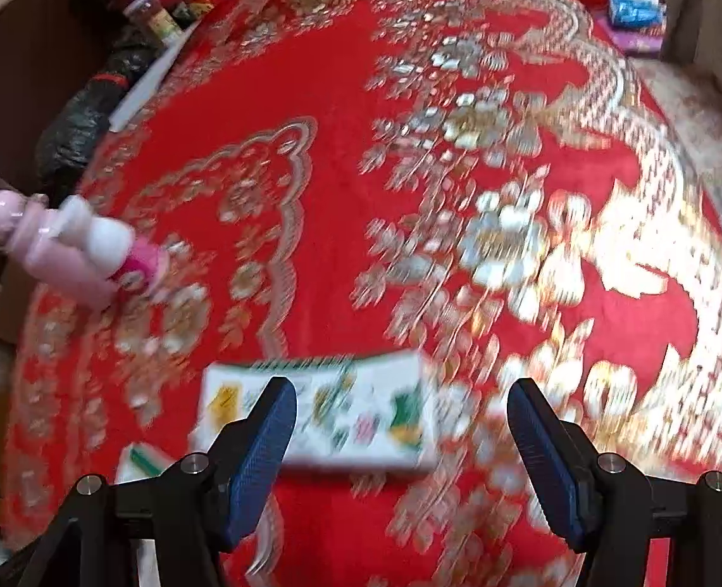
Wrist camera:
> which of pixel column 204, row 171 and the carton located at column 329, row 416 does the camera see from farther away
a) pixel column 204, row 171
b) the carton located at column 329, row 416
a) pixel column 204, row 171
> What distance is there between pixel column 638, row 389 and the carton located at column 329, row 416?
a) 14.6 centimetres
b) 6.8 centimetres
a) 14.6 centimetres
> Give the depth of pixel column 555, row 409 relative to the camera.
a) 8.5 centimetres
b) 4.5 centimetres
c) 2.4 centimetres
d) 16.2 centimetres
d) 16.2 centimetres
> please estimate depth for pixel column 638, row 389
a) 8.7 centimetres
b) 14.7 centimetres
b) 14.7 centimetres
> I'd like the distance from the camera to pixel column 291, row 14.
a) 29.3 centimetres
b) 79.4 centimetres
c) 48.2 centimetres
c) 48.2 centimetres
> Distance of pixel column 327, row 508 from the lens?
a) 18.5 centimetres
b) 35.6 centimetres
a) 18.5 centimetres
